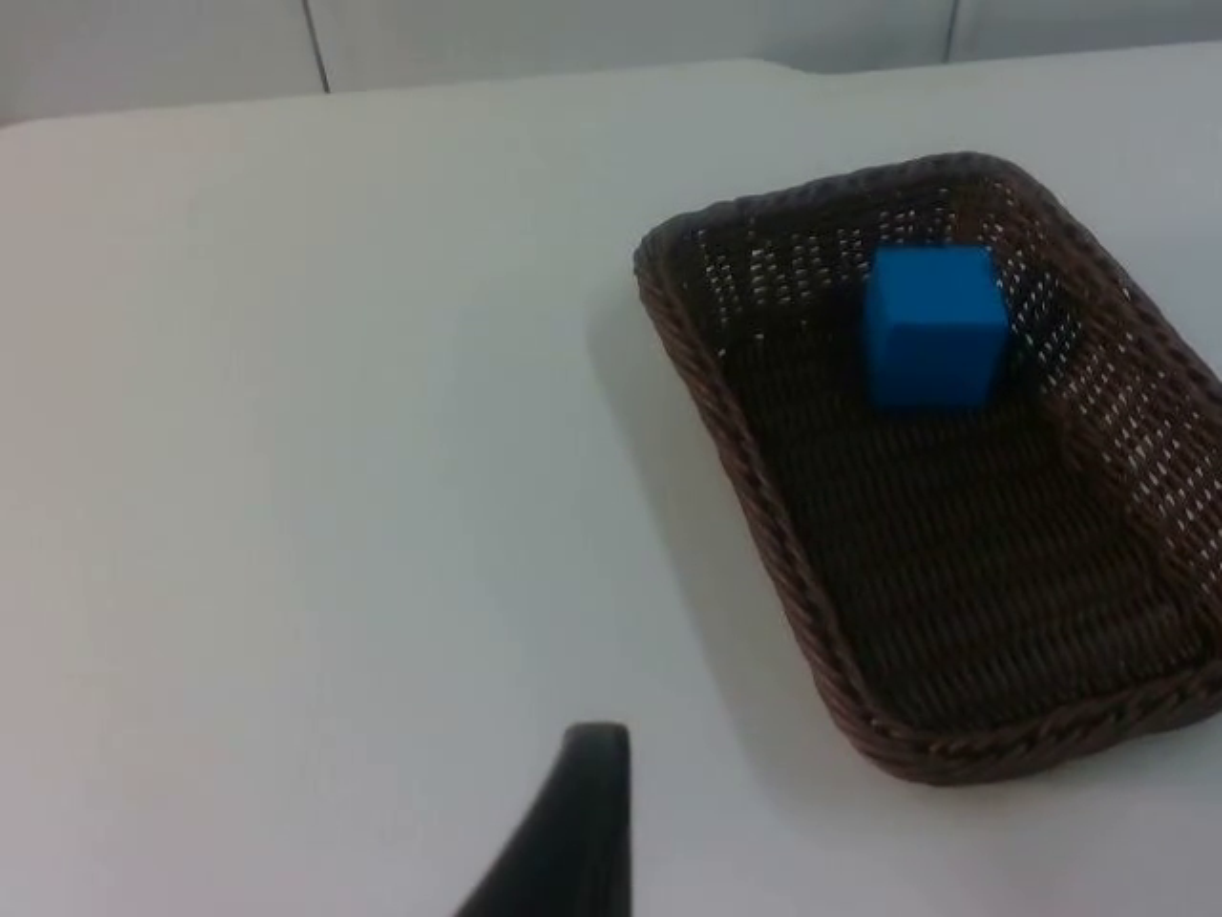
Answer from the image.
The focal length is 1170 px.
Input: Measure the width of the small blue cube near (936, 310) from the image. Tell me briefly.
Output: I'd put it at 6.2 centimetres.
